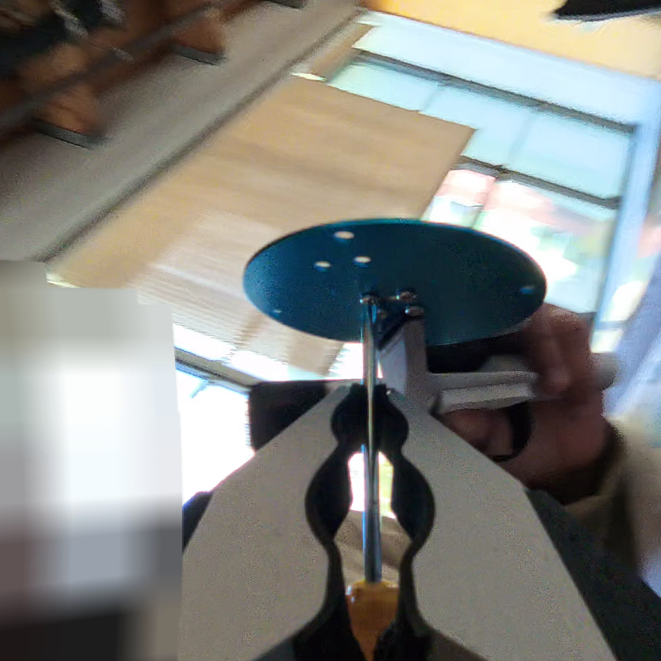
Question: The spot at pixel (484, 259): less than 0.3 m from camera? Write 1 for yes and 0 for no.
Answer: 1

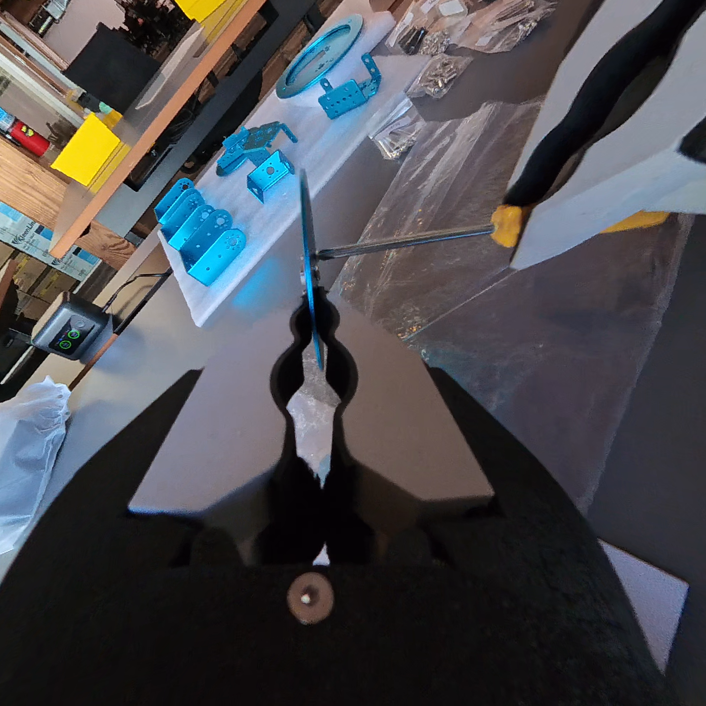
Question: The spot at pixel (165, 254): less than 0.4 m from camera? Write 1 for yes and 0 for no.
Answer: 0

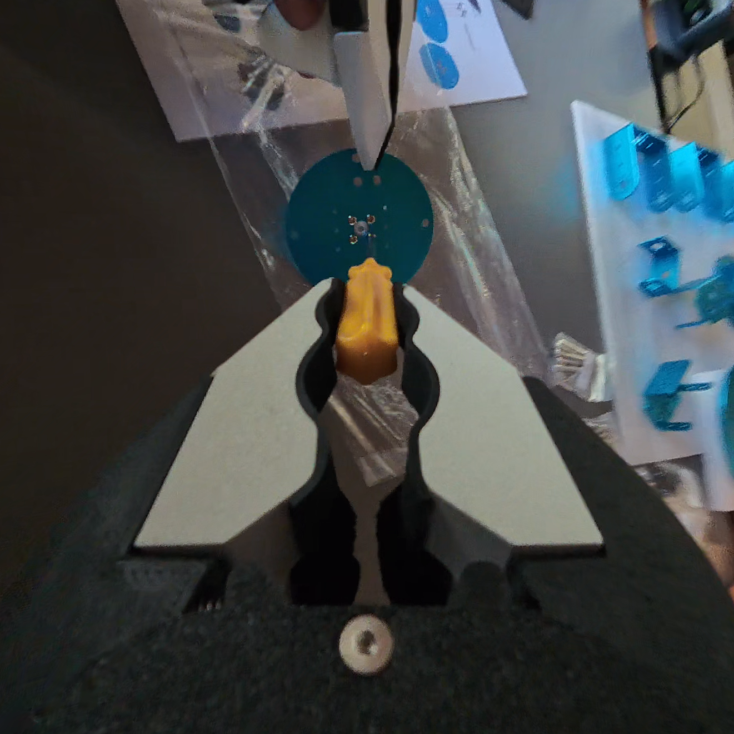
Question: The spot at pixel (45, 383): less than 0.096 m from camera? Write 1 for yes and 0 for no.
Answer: 0

